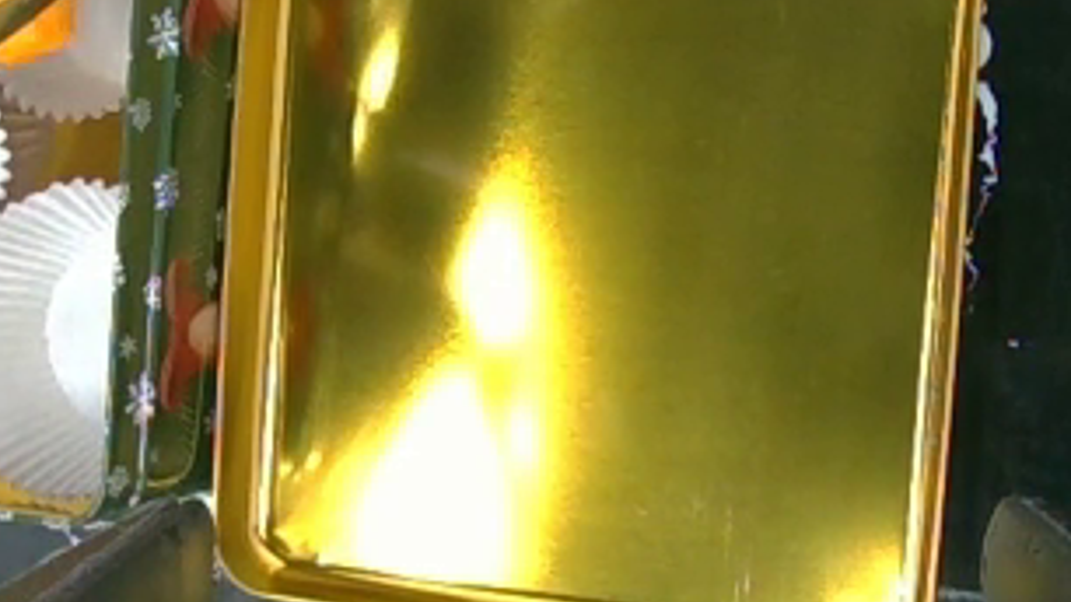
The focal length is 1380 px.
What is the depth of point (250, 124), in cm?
33.0
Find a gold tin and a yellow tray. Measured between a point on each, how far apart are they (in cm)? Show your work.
Gold tin: pixel (162, 148), depth: about 30.6 cm
Yellow tray: pixel (600, 159), depth: about 32.1 cm
Difference in the image plane: about 9.8 cm
Depth difference = 32.1 - 30.6 = 1.5 cm
Straight-line distance = sqrt(difference in the image plane^2 + depth difference^2) = sqrt(9.8^2 + 1.5^2) = 9.9 cm
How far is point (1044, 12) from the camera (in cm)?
29.4
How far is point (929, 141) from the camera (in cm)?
29.9
